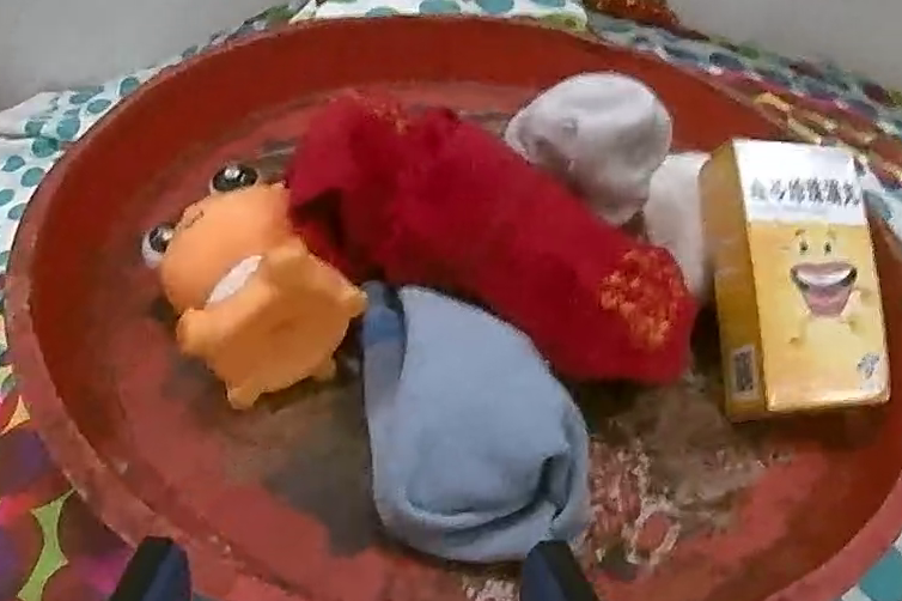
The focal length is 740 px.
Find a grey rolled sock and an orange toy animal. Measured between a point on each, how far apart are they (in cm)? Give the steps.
Grey rolled sock: at (591, 133), depth ≈ 19.1 cm
Orange toy animal: at (257, 295), depth ≈ 19.2 cm
Difference across the image ≈ 10.3 cm
Depth difference = 19.2 − 19.1 = 0.1 cm
Straight-line distance = √(difference across the image² + depth difference²) = √(10.3² + 0.1²) = 10.3 cm
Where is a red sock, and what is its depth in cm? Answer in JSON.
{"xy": [485, 236], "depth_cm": 19.6}
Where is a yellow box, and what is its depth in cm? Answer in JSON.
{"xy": [802, 275], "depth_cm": 19.5}
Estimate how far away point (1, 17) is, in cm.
63.7
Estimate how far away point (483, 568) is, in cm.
18.6
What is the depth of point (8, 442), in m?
0.213
